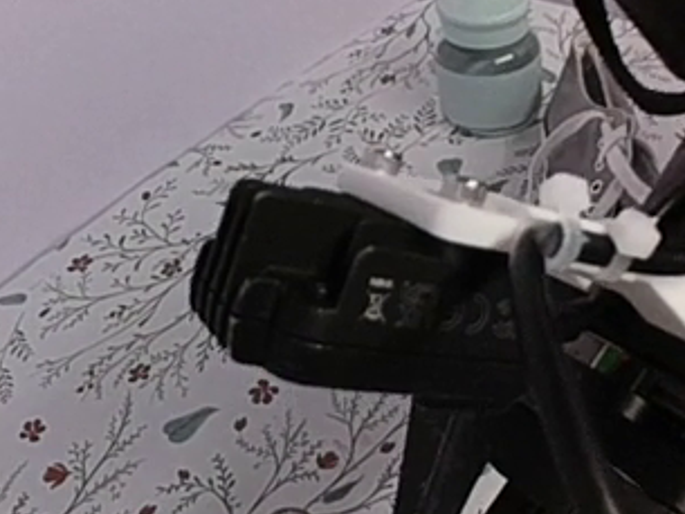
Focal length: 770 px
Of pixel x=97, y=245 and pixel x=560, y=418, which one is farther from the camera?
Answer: pixel x=97, y=245
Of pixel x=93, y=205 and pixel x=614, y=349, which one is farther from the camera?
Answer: pixel x=93, y=205
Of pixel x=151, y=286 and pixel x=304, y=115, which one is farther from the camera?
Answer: pixel x=304, y=115
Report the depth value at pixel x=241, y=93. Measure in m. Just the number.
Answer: 0.635
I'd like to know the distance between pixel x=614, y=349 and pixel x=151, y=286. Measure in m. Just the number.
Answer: 0.394
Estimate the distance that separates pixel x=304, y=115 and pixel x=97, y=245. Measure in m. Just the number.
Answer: 0.200
